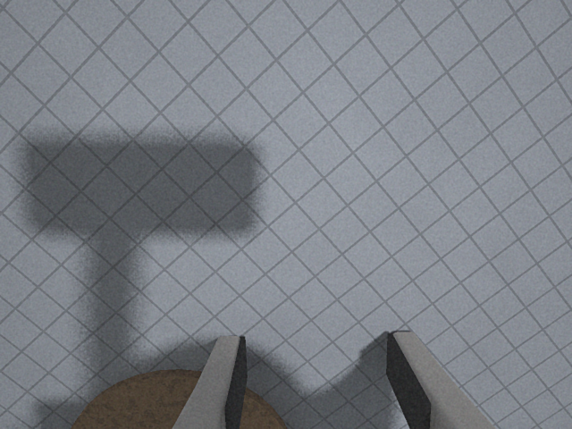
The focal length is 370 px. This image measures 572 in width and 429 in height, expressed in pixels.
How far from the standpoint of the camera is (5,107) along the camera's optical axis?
0.116m

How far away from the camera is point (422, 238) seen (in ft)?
0.430

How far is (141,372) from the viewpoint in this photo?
0.467ft

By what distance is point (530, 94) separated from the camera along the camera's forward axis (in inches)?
4.69

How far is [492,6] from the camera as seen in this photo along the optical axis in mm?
112

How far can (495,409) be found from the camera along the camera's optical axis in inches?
5.98

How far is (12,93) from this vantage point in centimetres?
11.5

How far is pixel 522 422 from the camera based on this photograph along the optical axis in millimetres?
154

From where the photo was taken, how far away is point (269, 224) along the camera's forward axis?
0.128 meters

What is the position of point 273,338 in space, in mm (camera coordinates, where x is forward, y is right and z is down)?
(140, -5, 47)

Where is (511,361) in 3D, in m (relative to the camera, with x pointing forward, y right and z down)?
(0.146, 0.089, 0.058)
